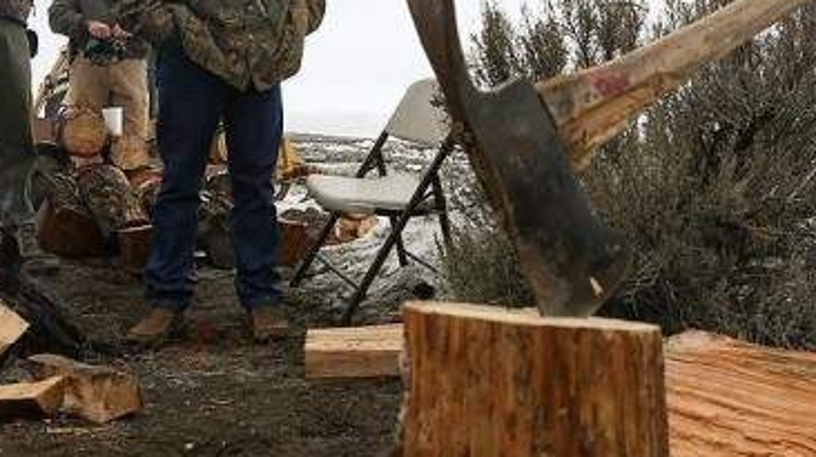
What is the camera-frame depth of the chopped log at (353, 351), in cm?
341.6
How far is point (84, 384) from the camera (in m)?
2.914
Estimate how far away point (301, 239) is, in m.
5.906
